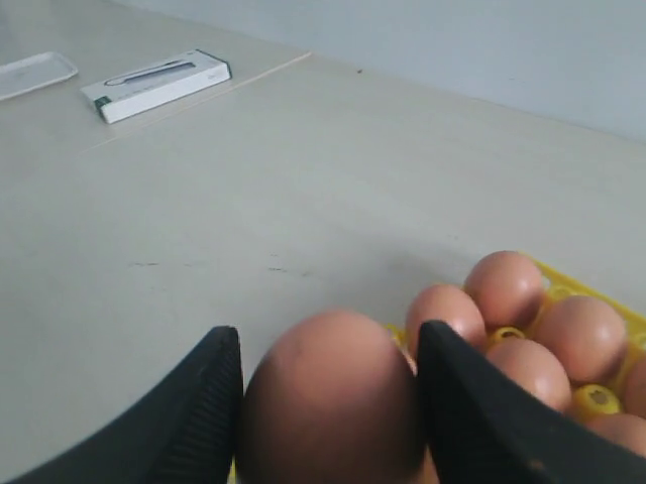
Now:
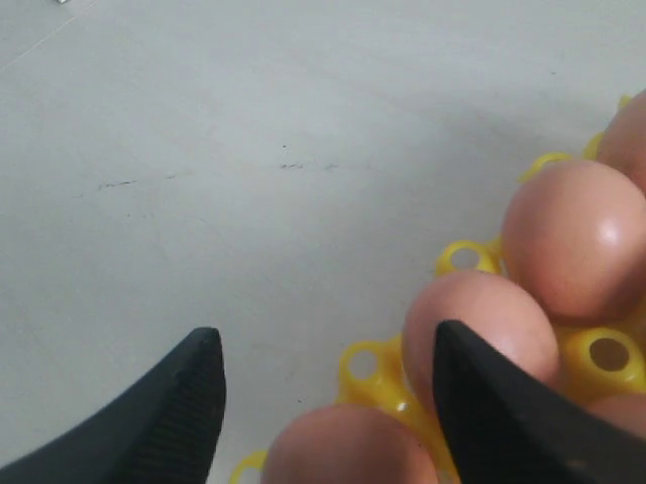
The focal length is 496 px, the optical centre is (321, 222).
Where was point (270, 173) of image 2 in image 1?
[261, 272]
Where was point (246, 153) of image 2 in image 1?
[245, 256]
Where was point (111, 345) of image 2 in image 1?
[131, 375]
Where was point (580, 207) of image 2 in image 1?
[437, 304]
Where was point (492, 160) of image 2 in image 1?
[409, 284]
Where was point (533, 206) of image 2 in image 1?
[415, 301]
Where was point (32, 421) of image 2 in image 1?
[64, 422]
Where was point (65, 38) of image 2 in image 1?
[110, 151]
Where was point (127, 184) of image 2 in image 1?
[153, 265]
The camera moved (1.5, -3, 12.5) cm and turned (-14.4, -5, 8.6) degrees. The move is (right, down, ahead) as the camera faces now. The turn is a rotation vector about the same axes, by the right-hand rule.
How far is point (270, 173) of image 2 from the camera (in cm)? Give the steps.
In image 1: (261, 272)
Lens distortion: small
Corrected for the turn = (261, 272) rotated by (14.4, 5, -8.6) degrees = (303, 152)
Disparity in x = 303 - 270 = 33 px
Pixels from centre = 303 - 321 = -18 px
Depth = (focal length × move right - pixels from centre × move ahead) / disparity = (496 × 1.5 - (-18) × 12.5) / 33 = (744 - (-225)) / 33 = 969 / 33 = 29.4 cm
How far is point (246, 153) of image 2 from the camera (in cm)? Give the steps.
In image 1: (245, 256)
Lens distortion: small
Corrected for the turn = (245, 256) rotated by (14.4, 5, -8.6) degrees = (285, 139)
Disparity in x = 285 - 246 = 39 px
Pixels from centre = 285 - 321 = -36 px
Depth = (focal length × move right - pixels from centre × move ahead) / disparity = (496 × 1.5 - (-36) × 12.5) / 39 = (744 - (-450)) / 39 = 1194 / 39 = 30.6 cm
